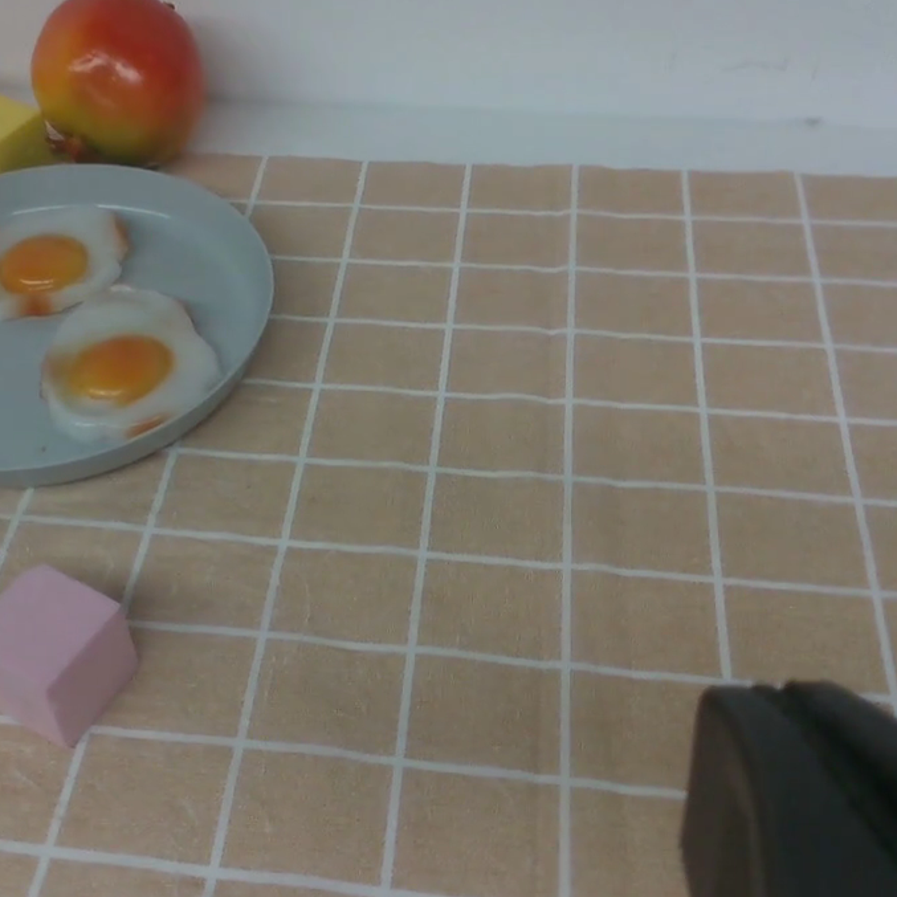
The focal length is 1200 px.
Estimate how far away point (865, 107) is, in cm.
54.8
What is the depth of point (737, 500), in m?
0.411
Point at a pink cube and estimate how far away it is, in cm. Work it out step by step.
Pixel: (48, 641)
Edge pixels: (1, 711), (99, 592)
Apparent span = √((99 - 1)² + (711 - 592)²) = 154 px
Physical span ≈ 4.7 cm
Distance from the camera = focal length · physical span / apparent span = 1200 · 4.7 / 154 = 36.6 cm
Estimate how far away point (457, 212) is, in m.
0.530
